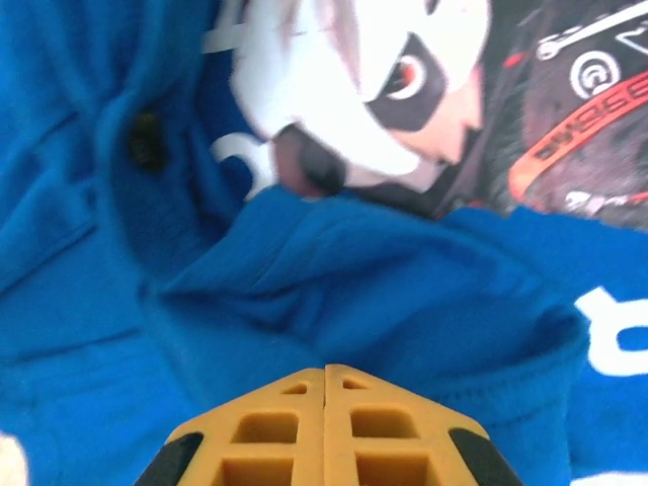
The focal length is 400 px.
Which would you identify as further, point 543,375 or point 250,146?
point 250,146

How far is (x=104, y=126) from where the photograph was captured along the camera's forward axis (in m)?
0.110

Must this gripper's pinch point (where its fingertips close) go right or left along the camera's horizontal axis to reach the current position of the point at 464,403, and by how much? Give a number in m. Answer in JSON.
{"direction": "right", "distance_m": 0.035}

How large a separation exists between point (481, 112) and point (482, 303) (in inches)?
2.06

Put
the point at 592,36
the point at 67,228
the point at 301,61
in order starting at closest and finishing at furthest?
the point at 592,36 → the point at 301,61 → the point at 67,228

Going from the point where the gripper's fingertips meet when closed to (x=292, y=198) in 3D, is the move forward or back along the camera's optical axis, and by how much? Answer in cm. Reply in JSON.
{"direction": "forward", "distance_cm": 1.8}

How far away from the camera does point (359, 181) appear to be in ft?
0.395

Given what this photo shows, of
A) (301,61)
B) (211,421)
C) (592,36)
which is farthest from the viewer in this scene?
(301,61)

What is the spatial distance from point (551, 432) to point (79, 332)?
7.09 inches

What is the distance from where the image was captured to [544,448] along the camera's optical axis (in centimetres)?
9.9

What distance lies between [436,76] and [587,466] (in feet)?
0.411

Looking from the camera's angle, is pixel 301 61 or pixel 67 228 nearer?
pixel 301 61

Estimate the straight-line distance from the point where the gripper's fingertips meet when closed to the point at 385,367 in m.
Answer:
0.022

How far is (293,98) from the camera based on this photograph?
12.1 cm

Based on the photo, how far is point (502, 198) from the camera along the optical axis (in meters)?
0.110

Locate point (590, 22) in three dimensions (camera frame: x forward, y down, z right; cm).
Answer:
(9.7, -5.4, 6.8)

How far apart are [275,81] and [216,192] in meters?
0.041

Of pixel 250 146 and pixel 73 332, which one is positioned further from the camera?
pixel 73 332

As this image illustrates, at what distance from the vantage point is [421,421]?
2.60 inches

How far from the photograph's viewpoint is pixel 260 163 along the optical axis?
12.9 cm

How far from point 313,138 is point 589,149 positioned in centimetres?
7.5

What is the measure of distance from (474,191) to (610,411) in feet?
0.247

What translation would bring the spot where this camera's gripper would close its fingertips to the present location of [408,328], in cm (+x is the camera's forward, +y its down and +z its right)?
(1.7, -0.9, 2.4)

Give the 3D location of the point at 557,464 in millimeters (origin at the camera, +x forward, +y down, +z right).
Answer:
(101, 58, 61)

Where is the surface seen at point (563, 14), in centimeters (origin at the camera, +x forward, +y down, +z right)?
(9.8, -5.7, 6.1)

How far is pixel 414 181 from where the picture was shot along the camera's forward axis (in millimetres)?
116

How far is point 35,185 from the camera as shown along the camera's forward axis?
0.153 meters
